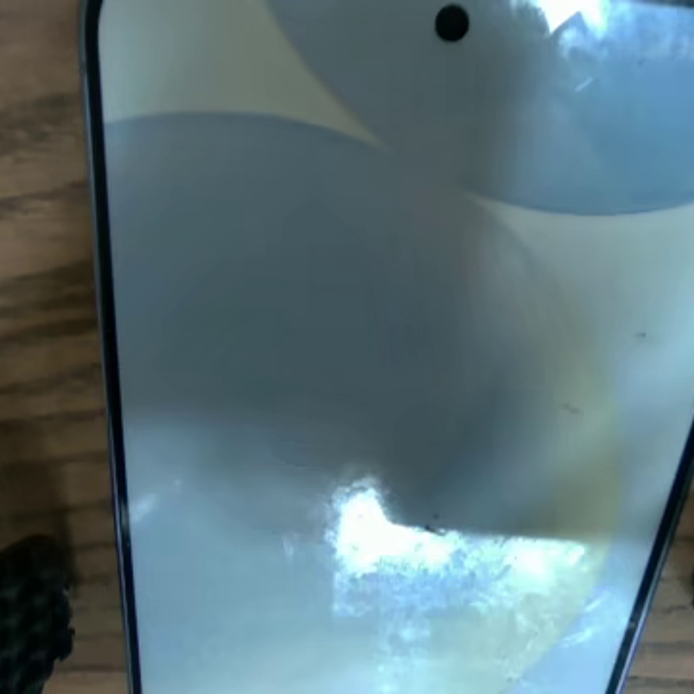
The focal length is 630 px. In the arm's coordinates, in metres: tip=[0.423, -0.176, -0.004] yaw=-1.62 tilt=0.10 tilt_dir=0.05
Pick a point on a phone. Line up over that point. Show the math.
Phone: at (438, 195)
Going straight down, the gripper lands at: (363, 569)
Error right in the picture ≈ 0.007 m
Error up in the picture ≈ 0.056 m
Picture right, in the arm's axes = (cos(yaw), sin(yaw)) = (cos(-1.62), sin(-1.62)) = (-0.049, -0.999)
Picture up, in the arm's axes = (-sin(yaw), cos(yaw)) = (0.999, -0.049)
Move = error right × picture right + error up × picture up = 0.007 × (-0.049, -0.999) + 0.056 × (0.999, -0.049) = (0.056, -0.010) m
New position = tip + move = (0.423, -0.176) + (0.056, -0.010) = (0.479, -0.186) m
Distance to move = √(0.056² + (-0.010)²) = 0.057 m
Already lined up (within 0.02 m)? 0.057 ≥ 0.02, so no
